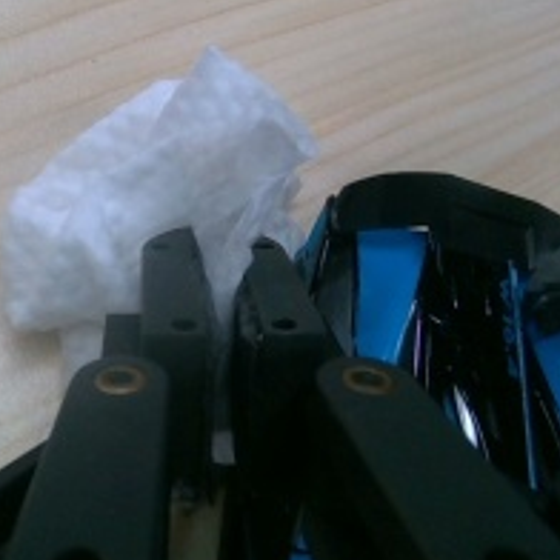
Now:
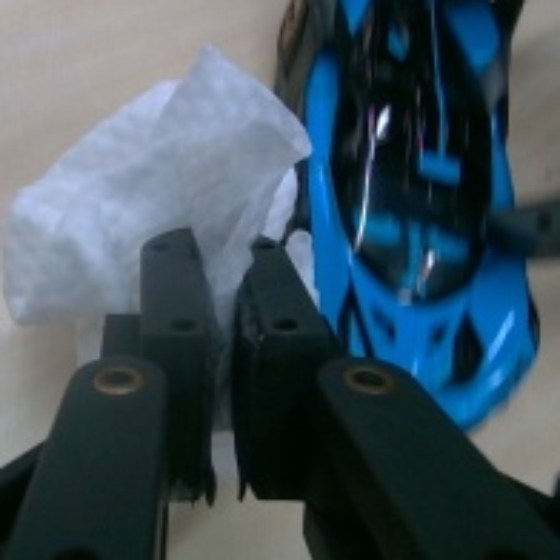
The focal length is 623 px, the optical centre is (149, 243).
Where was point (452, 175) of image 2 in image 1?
moved
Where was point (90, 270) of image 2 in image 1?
moved
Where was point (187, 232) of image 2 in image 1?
moved
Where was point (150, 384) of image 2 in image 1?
on the gripper
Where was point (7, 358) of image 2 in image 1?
out of view
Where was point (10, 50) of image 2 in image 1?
out of view
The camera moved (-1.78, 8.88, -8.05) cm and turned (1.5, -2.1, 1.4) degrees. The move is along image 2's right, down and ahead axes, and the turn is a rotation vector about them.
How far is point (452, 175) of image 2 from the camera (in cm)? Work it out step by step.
Same point in image 1: it moved, so can't triangulate
Estimated depth ≈ 15.4 cm
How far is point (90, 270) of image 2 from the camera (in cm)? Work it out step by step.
Same point in image 1: it moved, so can't triangulate
Estimated depth ≈ 8.9 cm
